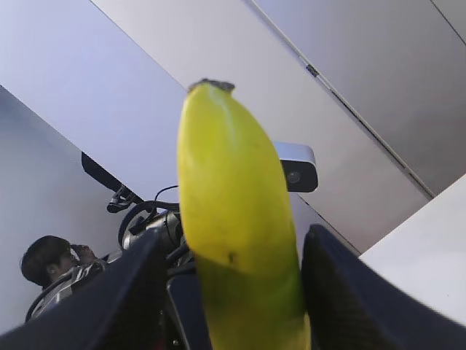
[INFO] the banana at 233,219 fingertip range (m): 0.023
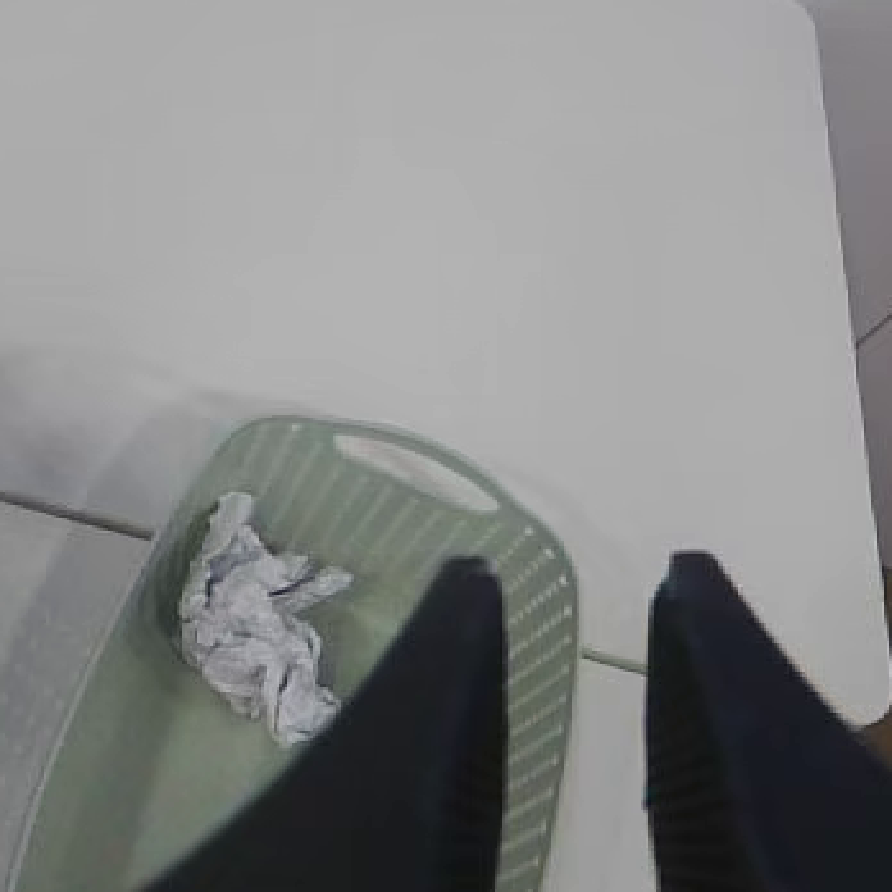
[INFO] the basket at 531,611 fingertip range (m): 0.376
